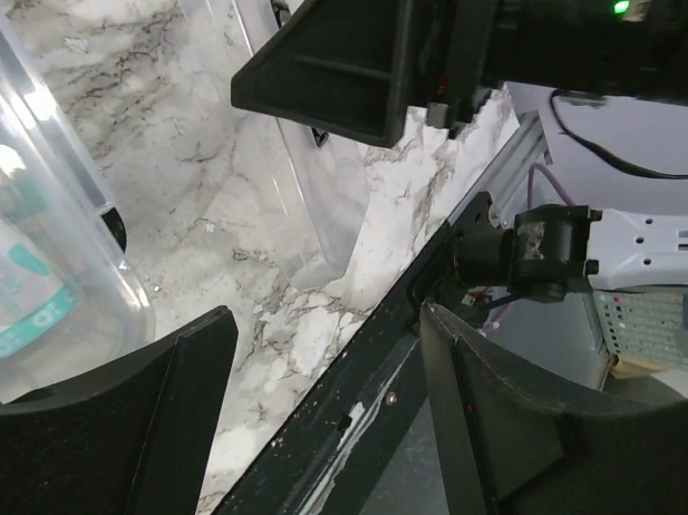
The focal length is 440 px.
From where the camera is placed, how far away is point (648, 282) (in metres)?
0.348

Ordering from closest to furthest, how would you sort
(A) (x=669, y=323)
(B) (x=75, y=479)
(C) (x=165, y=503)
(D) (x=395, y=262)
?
(B) (x=75, y=479), (C) (x=165, y=503), (D) (x=395, y=262), (A) (x=669, y=323)

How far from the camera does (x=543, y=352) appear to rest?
2.168ft

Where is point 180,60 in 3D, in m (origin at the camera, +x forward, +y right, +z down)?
(0.277, -0.104, -0.125)

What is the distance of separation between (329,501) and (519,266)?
26.6 cm

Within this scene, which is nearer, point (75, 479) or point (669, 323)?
point (75, 479)

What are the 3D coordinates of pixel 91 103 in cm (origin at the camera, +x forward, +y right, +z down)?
(24.2, -14.0, -8.6)

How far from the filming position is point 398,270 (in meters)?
0.430

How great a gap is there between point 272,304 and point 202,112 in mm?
142

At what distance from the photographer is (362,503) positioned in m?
0.385

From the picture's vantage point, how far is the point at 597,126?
61.6 centimetres

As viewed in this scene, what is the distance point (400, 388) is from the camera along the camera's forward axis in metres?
0.422

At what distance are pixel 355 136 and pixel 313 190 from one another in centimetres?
19.1

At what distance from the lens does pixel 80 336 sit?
137 mm

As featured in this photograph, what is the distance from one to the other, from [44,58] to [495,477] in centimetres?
27.6

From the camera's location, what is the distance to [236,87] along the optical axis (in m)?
0.185

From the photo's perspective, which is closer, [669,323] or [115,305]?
[115,305]

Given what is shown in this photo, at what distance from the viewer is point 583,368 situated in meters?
0.788

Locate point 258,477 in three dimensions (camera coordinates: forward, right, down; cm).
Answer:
(31.4, -6.2, 15.9)

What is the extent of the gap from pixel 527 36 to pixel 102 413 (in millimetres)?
160

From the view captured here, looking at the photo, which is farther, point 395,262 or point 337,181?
point 395,262

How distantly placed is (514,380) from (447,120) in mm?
103

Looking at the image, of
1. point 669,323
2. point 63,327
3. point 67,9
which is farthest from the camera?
point 669,323
